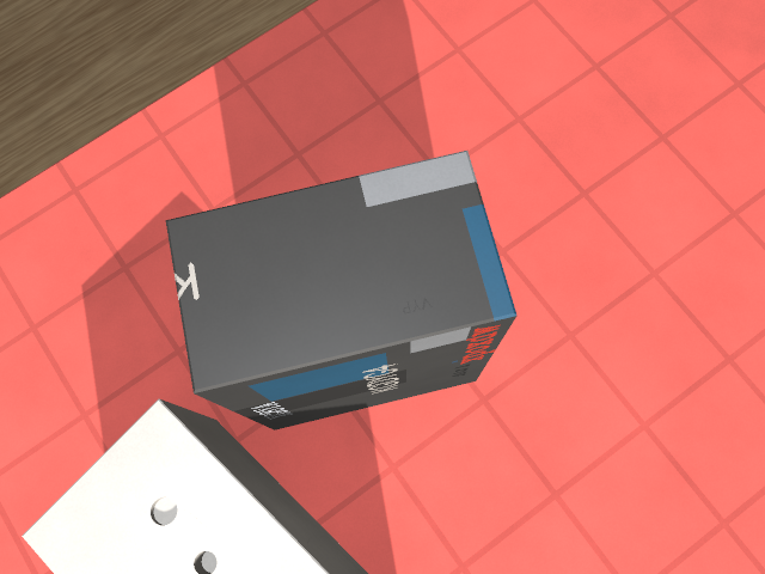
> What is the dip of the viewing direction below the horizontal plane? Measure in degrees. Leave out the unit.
74
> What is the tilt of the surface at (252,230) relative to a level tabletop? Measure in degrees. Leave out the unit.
0
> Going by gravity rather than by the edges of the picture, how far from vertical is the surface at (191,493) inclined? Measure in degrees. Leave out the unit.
90
